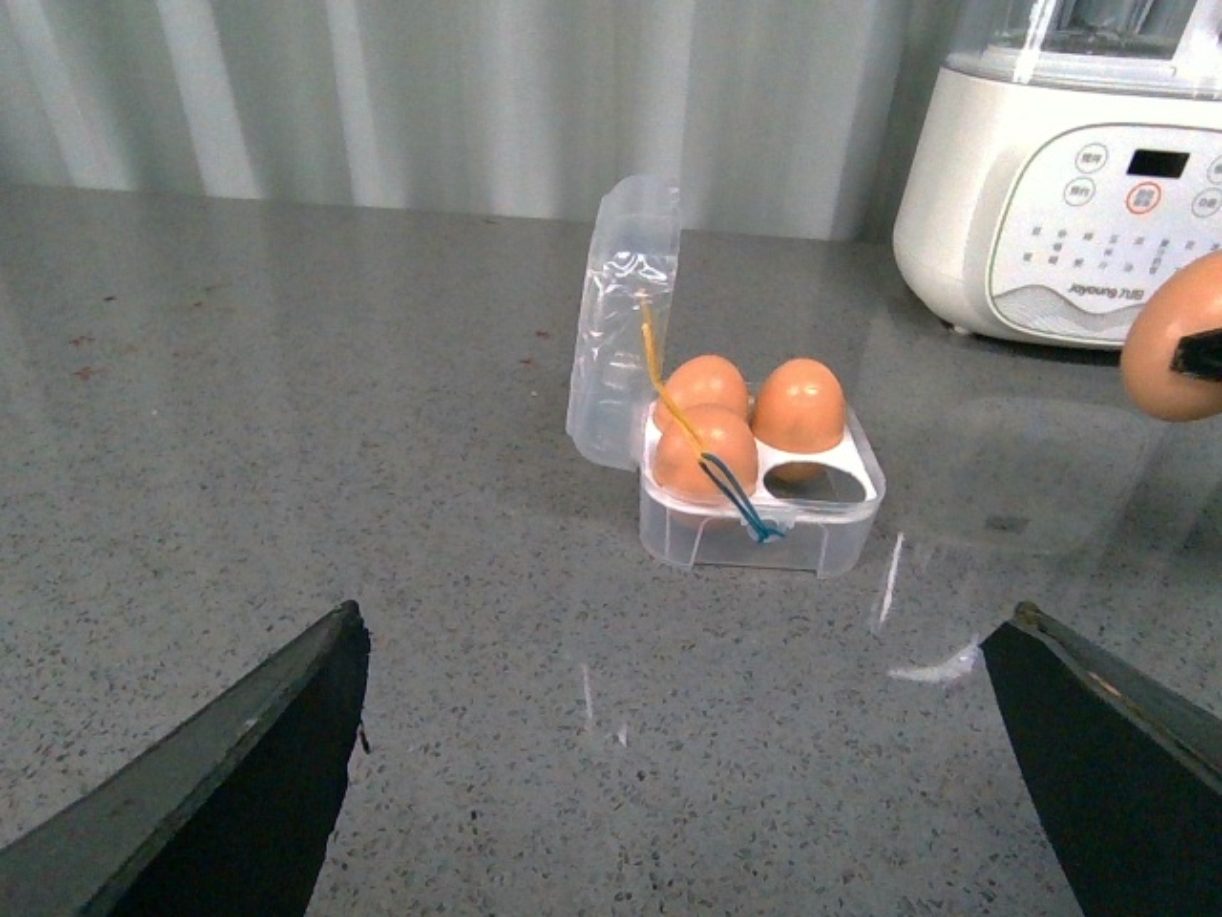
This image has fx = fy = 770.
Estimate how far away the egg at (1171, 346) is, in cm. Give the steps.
True size ≈ 5.1 cm
Edge pixels: (1171, 277), (1171, 419)
Size in pixels = 419 - 277 = 142 px
Depth = focal length · true size / size in pixels = 770 · 5.1 / 142 = 27.7 cm
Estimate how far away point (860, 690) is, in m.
0.27
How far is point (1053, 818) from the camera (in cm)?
8.9
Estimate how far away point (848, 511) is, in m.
0.30
